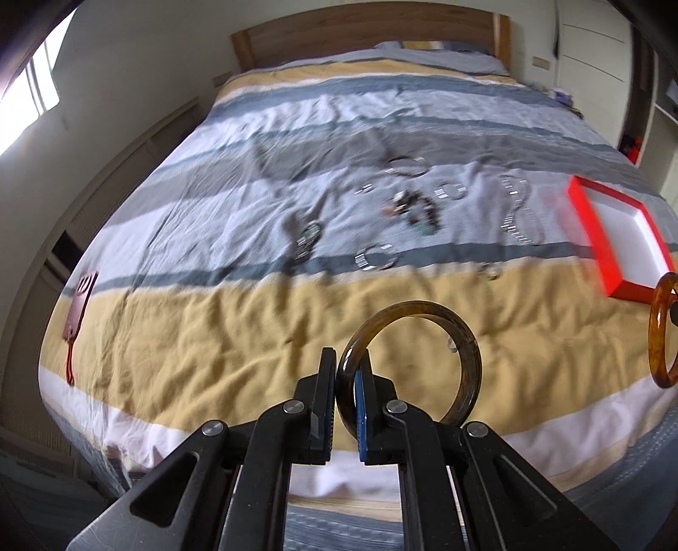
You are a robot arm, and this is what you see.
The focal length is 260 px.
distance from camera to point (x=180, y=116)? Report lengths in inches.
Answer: 50.4
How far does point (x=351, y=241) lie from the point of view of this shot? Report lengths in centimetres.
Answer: 29.3
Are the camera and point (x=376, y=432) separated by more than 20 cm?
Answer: No.
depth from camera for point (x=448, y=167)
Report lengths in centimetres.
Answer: 36.3
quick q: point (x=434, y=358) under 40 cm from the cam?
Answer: Yes.
